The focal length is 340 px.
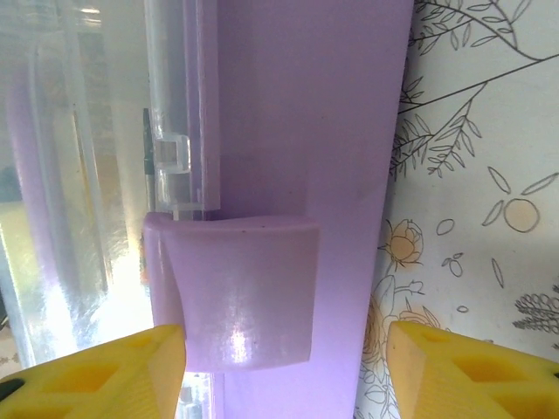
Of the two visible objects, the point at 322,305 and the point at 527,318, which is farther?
the point at 322,305

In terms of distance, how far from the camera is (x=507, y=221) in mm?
95

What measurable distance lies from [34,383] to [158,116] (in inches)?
2.49

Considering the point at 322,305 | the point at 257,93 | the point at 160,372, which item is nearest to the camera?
the point at 160,372

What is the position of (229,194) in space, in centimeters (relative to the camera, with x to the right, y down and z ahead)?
(-1.6, -0.5, 10.3)

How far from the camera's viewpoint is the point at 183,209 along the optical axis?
0.095 m

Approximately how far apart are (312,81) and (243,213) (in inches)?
1.79

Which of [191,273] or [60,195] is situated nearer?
[191,273]

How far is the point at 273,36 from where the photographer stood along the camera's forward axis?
3.85 inches

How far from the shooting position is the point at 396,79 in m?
0.114

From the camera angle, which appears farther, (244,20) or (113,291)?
(113,291)

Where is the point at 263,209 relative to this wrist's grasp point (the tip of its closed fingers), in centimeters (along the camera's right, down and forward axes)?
(-0.7, -3.6, 1.3)

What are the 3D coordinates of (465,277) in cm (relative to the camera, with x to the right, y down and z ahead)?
(5.9, 2.2, 10.9)

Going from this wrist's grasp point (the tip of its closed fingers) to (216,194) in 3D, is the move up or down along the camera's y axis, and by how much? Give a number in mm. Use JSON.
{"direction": "up", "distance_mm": 40}

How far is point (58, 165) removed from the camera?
0.347ft

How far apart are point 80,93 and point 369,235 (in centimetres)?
10.3

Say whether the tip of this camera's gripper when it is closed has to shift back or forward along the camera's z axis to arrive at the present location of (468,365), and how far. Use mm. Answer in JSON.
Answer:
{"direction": "back", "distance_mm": 22}

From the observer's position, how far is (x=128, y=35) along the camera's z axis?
96 millimetres

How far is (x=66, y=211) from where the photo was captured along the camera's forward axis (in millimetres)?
111

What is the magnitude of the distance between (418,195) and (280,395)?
9.2 cm

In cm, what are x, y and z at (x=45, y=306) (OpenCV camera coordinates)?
(-8.3, 3.4, 11.9)

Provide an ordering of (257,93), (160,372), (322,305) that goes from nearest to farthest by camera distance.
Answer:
1. (160,372)
2. (257,93)
3. (322,305)

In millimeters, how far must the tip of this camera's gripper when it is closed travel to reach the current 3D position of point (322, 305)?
36

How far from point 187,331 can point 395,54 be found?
0.346ft

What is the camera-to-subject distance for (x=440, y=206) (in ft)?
0.378

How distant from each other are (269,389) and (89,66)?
12.4 centimetres

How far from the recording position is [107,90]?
99 millimetres
